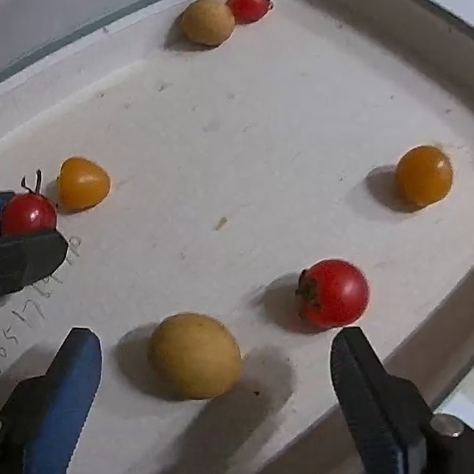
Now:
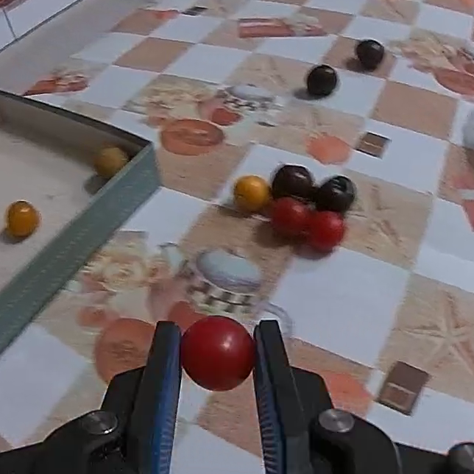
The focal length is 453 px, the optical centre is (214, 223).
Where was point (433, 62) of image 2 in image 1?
out of view
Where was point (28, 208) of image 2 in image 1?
[444, 163]
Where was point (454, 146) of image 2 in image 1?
out of view
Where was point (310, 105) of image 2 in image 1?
out of view
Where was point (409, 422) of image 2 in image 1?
out of view
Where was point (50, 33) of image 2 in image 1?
out of view
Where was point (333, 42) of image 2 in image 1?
out of view
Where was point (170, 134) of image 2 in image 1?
out of view
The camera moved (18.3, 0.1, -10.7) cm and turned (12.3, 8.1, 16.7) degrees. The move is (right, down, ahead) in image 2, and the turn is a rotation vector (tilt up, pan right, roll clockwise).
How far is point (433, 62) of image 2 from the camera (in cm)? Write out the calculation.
Same point in image 1: out of view, so can't triangulate
Depth ~ 37.1 cm
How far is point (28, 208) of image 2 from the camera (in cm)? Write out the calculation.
Same point in image 1: (444, 163)
Lens distortion: too large to triangulate
Depth ~ 27.8 cm
